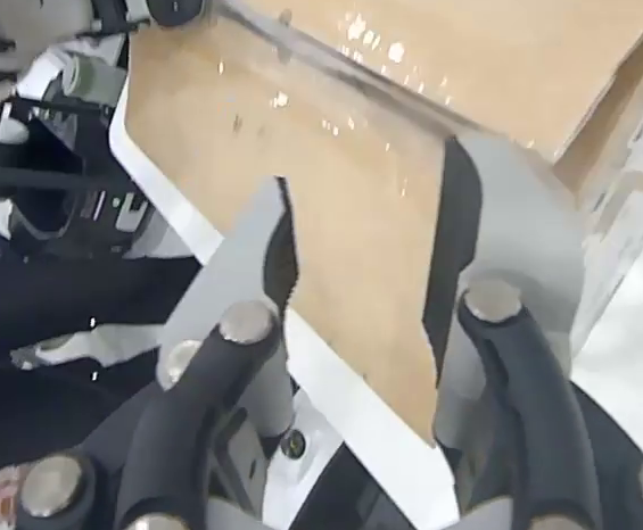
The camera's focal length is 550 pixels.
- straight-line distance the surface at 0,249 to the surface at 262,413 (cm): 156.6
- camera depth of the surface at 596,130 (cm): 18.3
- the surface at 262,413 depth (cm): 8.4
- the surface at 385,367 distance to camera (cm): 24.5
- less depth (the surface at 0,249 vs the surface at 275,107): surface at 275,107
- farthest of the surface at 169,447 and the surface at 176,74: surface at 176,74
